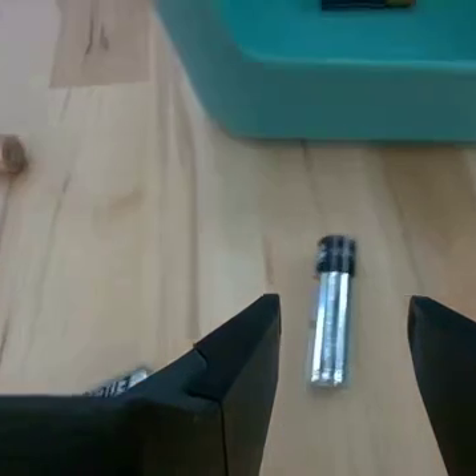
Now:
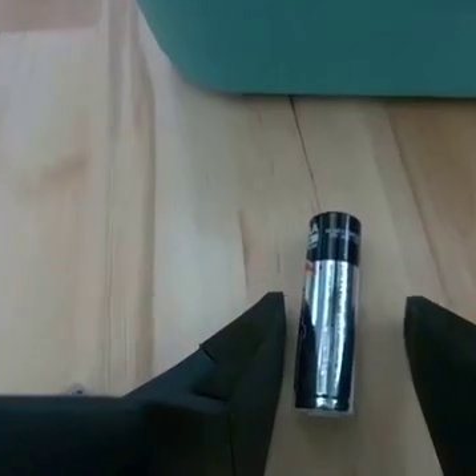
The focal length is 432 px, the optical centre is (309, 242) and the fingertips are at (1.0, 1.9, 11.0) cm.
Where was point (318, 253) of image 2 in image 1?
[324, 266]
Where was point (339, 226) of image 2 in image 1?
[340, 246]
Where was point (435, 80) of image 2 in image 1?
[419, 130]
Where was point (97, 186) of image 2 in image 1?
[152, 213]
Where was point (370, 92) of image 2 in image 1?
[366, 137]
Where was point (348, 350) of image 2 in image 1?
[346, 338]
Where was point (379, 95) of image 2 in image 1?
[374, 139]
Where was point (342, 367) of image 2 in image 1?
[341, 351]
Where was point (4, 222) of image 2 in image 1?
[83, 241]
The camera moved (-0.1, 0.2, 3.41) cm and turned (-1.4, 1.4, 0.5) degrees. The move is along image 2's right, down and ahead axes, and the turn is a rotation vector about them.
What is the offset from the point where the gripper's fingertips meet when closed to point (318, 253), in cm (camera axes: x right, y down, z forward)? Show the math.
Same point in image 1: (324, 266)
Lens distortion: small
Corrected for the turn = (324, 266) rotated by (1.4, -1.4, -0.5) degrees = (314, 255)
Shift in x = 314 - 318 = -4 px, too small to triangulate
Depth by eye: about 11.1 cm
Right of the camera = (x - centre x) * depth / focal length = (318 - 309) * 11.1 / 432 = 0.2 cm
Down from the camera = (y - centre y) * depth / focal length = (253 - 242) * 11.1 / 432 = 0.3 cm
From the fingertips = (right, down, depth) - fingertips = (0.2, 0.3, 11.1) - (1.0, 1.9, 11.0) = (-0.8, -1.6, 0.1) cm
Would the fingertips close on that exact spot? maybe
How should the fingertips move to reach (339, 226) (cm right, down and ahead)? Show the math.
Same point in image 1: (340, 246)
Lens distortion: small
Corrected for the turn = (340, 246) rotated by (1.4, -1.4, -0.5) degrees = (329, 235)
Shift in x = 329 - 339 = -10 px
Pixels from centre = 329 - 309 = 20 px
Depth = (focal length * move right - pixels from centre * move ahead) / shift = (432 * (-0.1) - 20 * 3.41) / (-10) = (-43.2 - 68.2) / (-10) = -111.4 / (-10) = 11.1 cm
Right of the camera = (x - centre x) * depth / focal length = (339 - 309) * 11.1 / 432 = 0.8 cm
Down from the camera = (y - centre y) * depth / focal length = (226 - 242) * 11.1 / 432 = -0.4 cm
From the fingertips = (right, down, depth) - fingertips = (0.8, -0.4, 11.1) - (1.0, 1.9, 11.0) = (-0.2, -2.3, 0.1) cm
Would the fingertips close on that exact spot? no
